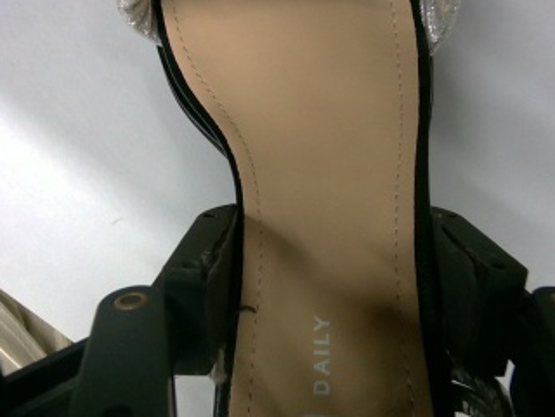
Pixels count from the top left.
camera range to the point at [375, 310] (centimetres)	8.3
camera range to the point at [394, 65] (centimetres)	9.0
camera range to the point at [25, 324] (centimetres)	24.3
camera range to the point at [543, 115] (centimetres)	14.0
